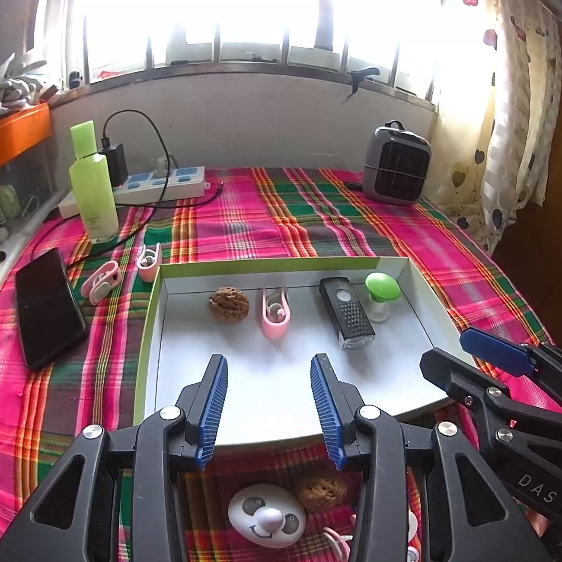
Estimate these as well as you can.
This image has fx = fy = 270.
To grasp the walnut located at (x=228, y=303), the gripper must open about three centimetres.
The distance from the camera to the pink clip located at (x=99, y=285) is twenty-one centimetres.
